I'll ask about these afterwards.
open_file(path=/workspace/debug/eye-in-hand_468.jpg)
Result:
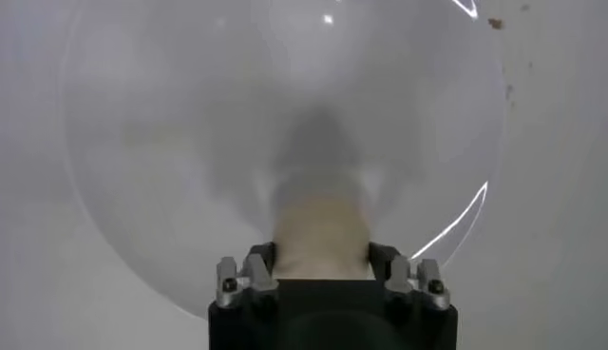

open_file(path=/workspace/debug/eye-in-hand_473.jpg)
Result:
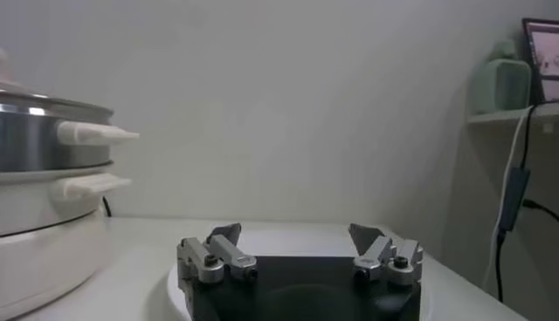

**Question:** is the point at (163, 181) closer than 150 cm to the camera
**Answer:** Yes

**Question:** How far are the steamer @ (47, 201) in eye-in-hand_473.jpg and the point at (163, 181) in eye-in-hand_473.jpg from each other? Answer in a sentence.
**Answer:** A string stretched from the steamer @ (47, 201) in eye-in-hand_473.jpg to the point at (163, 181) in eye-in-hand_473.jpg would measure 36.1 cm.

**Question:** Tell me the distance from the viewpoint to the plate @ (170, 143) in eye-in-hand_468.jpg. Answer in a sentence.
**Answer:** The depth of the plate @ (170, 143) in eye-in-hand_468.jpg is 22.2 cm.

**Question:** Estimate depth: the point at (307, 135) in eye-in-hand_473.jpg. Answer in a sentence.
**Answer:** The point at (307, 135) in eye-in-hand_473.jpg is at a depth of 67.0 cm.

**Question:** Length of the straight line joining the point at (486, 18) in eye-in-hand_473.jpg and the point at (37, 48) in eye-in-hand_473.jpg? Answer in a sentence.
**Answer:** The 3D distance between the point at (486, 18) in eye-in-hand_473.jpg and the point at (37, 48) in eye-in-hand_473.jpg comes to 103.7 cm.

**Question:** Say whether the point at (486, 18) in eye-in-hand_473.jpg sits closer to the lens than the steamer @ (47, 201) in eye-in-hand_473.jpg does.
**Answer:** No

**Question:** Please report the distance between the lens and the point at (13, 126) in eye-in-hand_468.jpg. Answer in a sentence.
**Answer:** The distance between the lens and the point at (13, 126) in eye-in-hand_468.jpg is 21.6 cm.

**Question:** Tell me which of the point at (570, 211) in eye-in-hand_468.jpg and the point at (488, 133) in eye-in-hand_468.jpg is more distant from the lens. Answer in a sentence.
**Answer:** From the camera's viewpoint, the farther of the point at (570, 211) in eye-in-hand_468.jpg and the point at (488, 133) in eye-in-hand_468.jpg is the point at (570, 211) in eye-in-hand_468.jpg.

